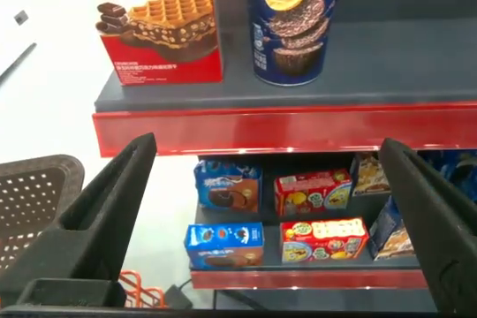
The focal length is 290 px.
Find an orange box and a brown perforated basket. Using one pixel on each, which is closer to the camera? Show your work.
Orange box: pixel (329, 238), depth ≈ 46.0 cm
Brown perforated basket: pixel (18, 193), depth ≈ 27.0 cm
Comparison: 27.0 < 46.0
Closer to the camera: brown perforated basket
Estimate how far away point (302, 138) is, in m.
0.24
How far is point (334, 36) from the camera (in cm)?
28.9
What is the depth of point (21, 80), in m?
1.66
